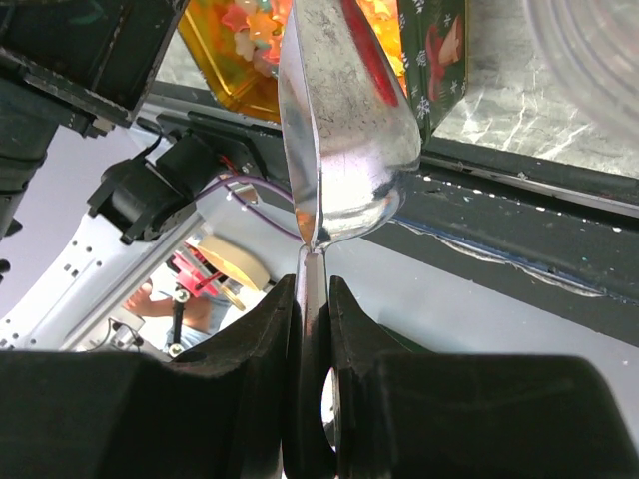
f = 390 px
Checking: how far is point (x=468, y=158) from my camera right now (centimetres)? approximately 26.0 cm
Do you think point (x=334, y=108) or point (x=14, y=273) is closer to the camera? point (x=334, y=108)
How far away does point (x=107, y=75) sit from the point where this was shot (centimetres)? approximately 20.2 cm
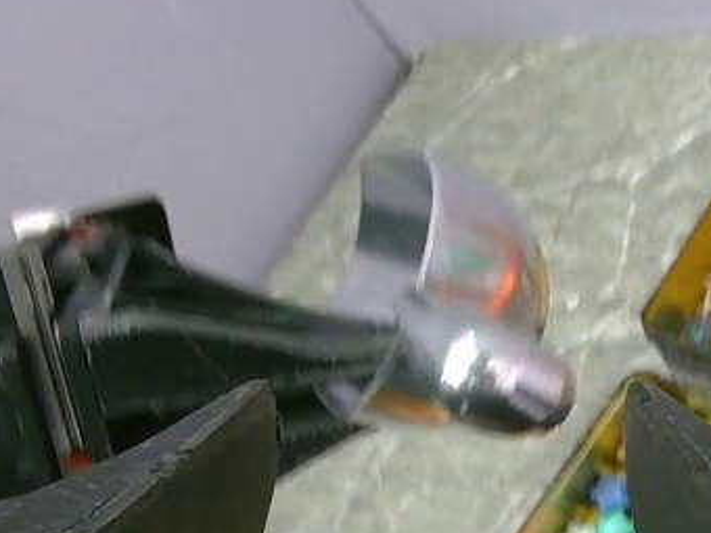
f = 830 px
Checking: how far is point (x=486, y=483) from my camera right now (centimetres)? approximately 51.3 cm
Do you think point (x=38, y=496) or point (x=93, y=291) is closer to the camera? point (x=38, y=496)
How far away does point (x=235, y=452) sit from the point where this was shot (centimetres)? approximately 12.7 cm
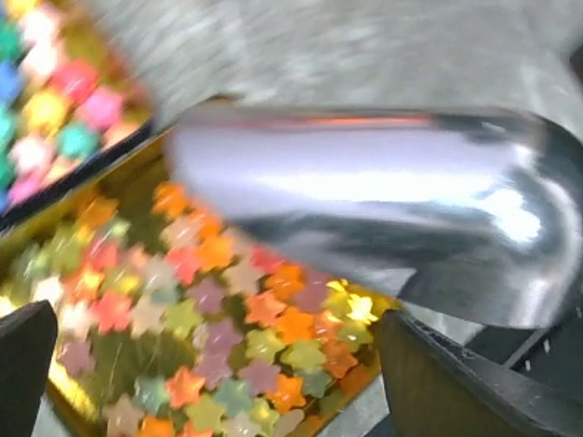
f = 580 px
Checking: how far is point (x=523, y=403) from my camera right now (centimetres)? approximately 8.8 cm
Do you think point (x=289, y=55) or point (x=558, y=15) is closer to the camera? point (x=289, y=55)
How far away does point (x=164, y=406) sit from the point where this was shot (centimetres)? approximately 30.0 cm
